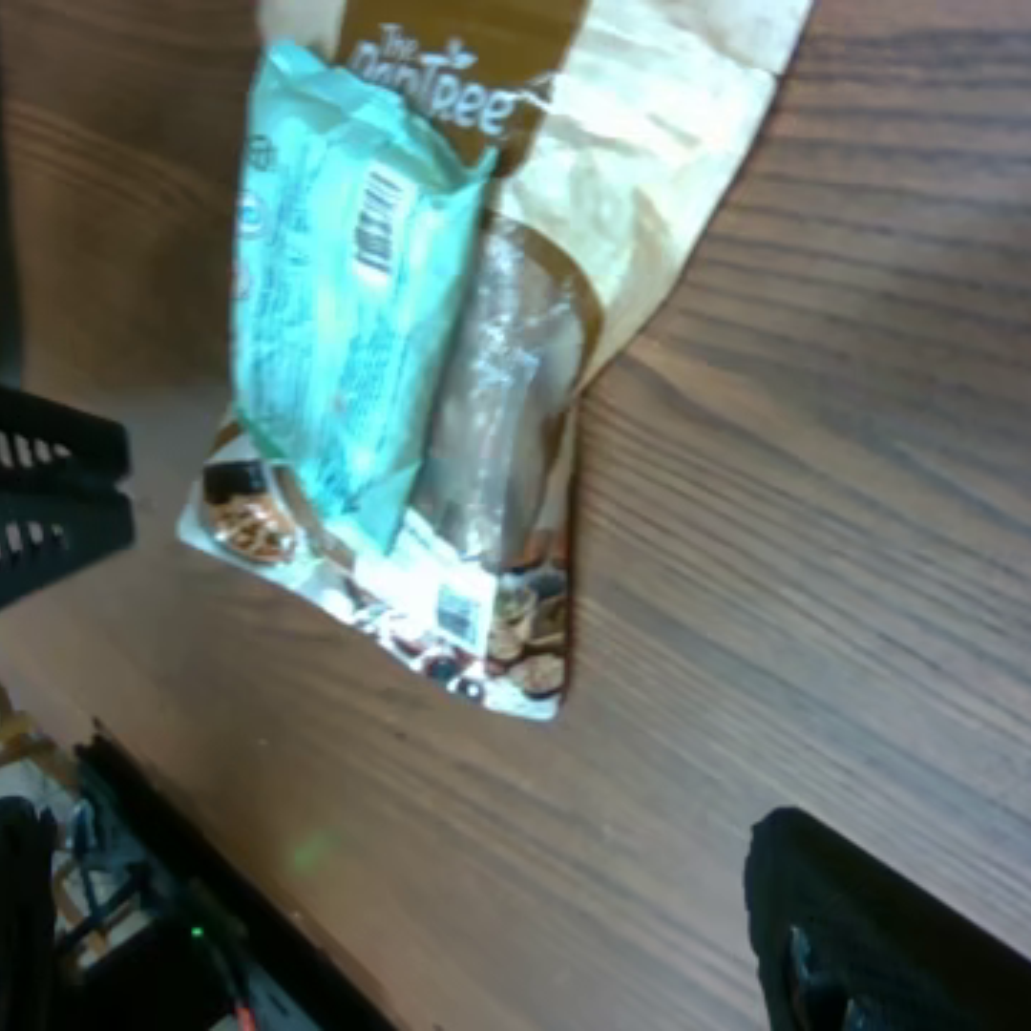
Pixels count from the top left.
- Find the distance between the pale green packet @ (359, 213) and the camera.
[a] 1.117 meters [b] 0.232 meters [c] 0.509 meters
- [b] 0.232 meters
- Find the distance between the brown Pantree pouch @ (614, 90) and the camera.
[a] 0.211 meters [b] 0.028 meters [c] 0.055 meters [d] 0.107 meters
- [a] 0.211 meters
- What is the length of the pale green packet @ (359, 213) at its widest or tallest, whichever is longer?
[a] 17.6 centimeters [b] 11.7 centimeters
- [b] 11.7 centimeters
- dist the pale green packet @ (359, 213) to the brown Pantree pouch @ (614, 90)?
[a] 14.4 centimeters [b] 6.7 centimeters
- [b] 6.7 centimeters
